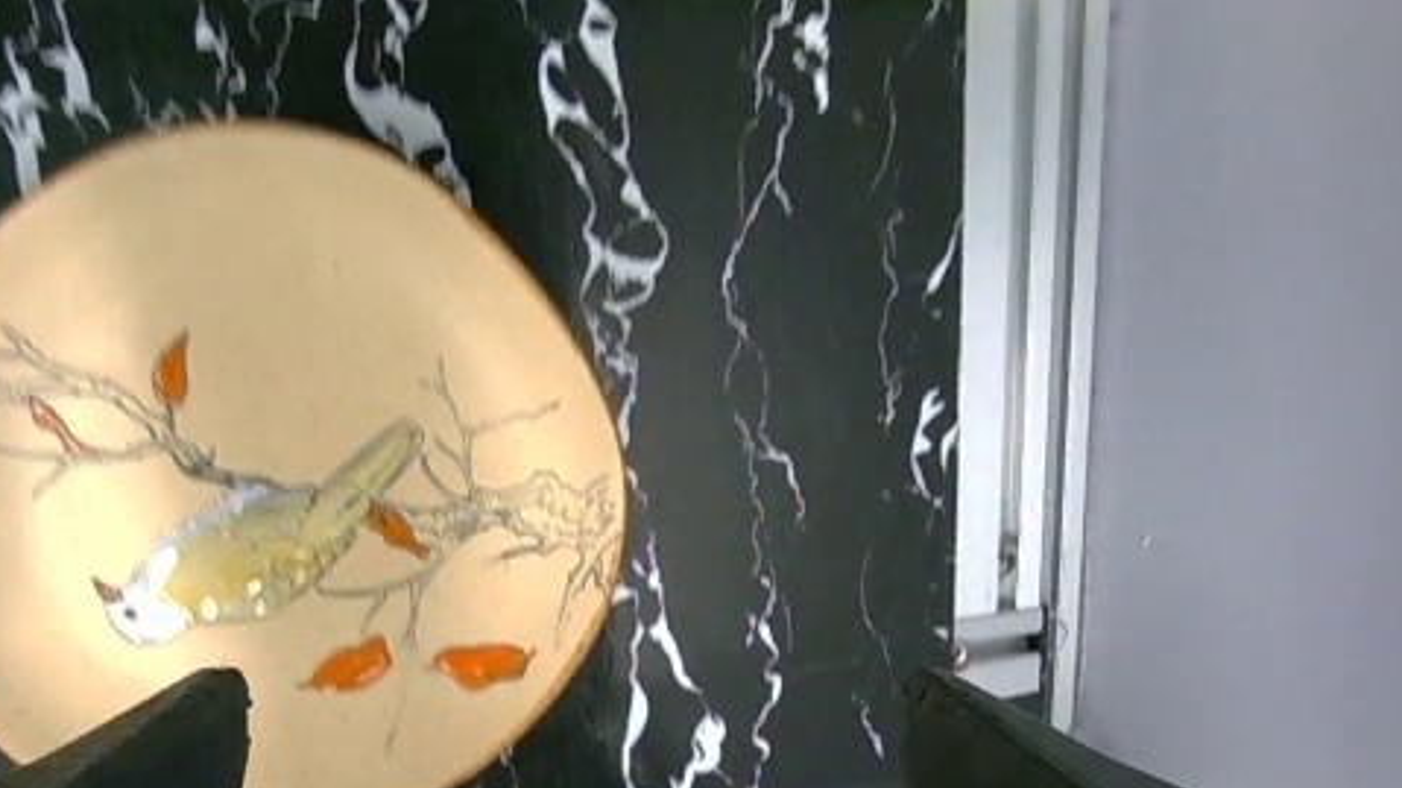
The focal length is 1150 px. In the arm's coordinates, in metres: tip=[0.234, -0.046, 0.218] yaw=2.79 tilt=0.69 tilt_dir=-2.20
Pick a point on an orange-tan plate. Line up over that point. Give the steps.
Orange-tan plate: at (241, 405)
Spot straight below the gripper: (429, 476)
Offset right in the image ≈ -0.053 m
Offset up in the image ≈ 0.022 m
Image right, in the arm's axes = (cos(yaw), sin(yaw)) = (cos(2.79), sin(2.79)) = (-0.939, 0.344)
Image up, in the arm's axes = (-sin(yaw), cos(yaw)) = (-0.344, -0.939)
Move = offset right · image right + offset up · image up = -0.053 · (-0.939, 0.344) + 0.022 · (-0.344, -0.939) = (0.042, -0.039) m
New position = tip + move = (0.234, -0.046) + (0.042, -0.039) = (0.276, -0.085) m
Distance to move = √(0.042² + (-0.039)²) = 0.057 m
Lined up before the move (within 0.02 m)? 0.057 ≥ 0.02, so no
